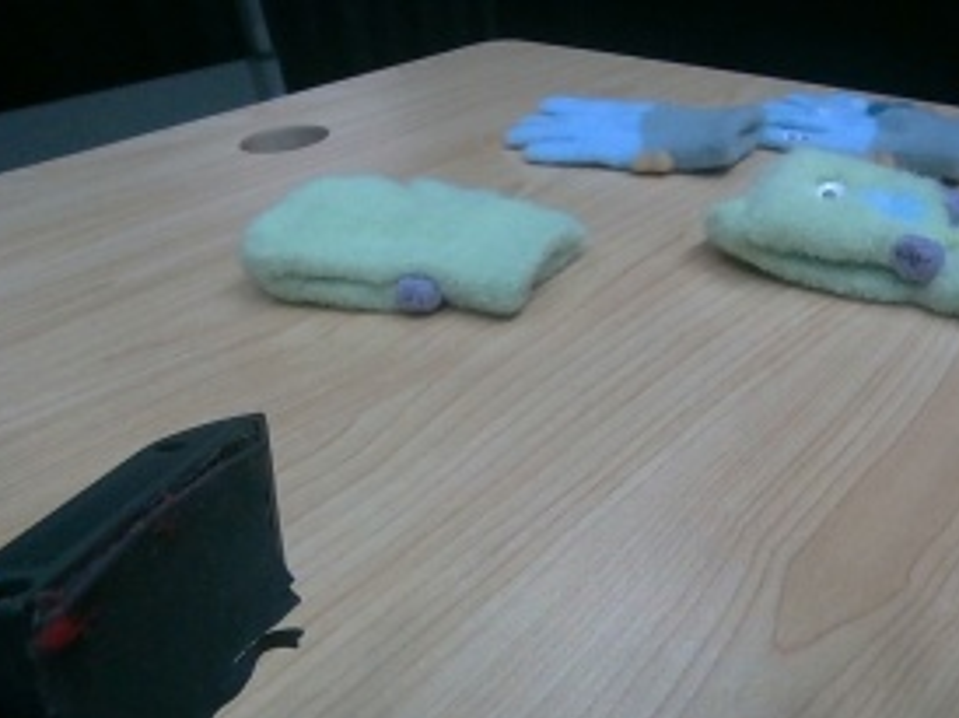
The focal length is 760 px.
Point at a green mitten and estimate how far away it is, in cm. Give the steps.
Location: (372, 243)
Edge pixels: (247, 235), (571, 256)
Apparent size = √((571 − 247)² + (256 − 235)²) = 325 px
Physical size ≈ 11.4 cm
Distance from the camera = focal length × physical size ÷ apparent size = 760 × 11.4 ÷ 325 = 26.7 cm
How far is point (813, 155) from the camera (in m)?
0.281
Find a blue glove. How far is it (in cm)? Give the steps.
Location: (635, 134)
Edge pixels: (509, 131), (753, 142)
Apparent size = √((753 − 509)² + (142 − 131)²) = 244 px
Physical size ≈ 12.7 cm
Distance from the camera = focal length × physical size ÷ apparent size = 760 × 12.7 ÷ 244 = 39.6 cm
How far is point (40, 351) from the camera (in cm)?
25.6
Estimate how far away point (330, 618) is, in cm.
16.0
